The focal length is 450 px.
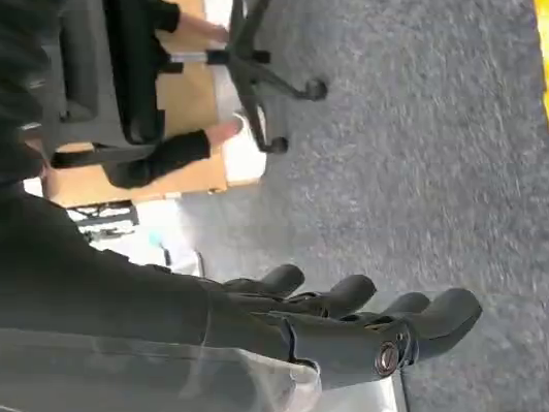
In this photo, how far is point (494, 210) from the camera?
657 mm

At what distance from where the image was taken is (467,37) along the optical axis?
65.3 cm

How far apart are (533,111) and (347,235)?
0.585m

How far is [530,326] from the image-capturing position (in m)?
0.620

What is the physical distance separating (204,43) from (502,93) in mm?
1153

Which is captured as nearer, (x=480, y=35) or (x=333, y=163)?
(x=480, y=35)

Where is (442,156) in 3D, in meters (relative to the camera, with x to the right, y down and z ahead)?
(0.292, -0.086, 0.746)

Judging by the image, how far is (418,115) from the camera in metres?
0.786

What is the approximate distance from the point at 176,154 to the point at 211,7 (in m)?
0.580

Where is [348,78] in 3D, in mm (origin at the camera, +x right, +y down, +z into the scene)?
(166, -285, 983)

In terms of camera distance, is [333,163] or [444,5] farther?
[333,163]

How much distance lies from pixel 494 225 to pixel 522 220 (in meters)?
0.054

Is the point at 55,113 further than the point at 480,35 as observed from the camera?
Yes

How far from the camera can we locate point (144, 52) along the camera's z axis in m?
1.157

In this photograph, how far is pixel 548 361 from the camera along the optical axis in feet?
1.973

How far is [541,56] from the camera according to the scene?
54.7 centimetres

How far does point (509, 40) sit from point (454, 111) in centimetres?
14.4

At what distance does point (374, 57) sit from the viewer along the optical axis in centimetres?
88.1

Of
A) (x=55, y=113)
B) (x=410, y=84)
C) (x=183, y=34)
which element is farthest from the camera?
(x=183, y=34)

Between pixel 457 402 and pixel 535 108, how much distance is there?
0.554 metres

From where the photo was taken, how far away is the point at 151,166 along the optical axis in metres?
1.508

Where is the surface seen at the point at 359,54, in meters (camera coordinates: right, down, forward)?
(0.181, -0.322, 0.924)

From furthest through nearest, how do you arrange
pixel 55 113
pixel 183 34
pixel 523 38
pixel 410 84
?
1. pixel 183 34
2. pixel 55 113
3. pixel 410 84
4. pixel 523 38
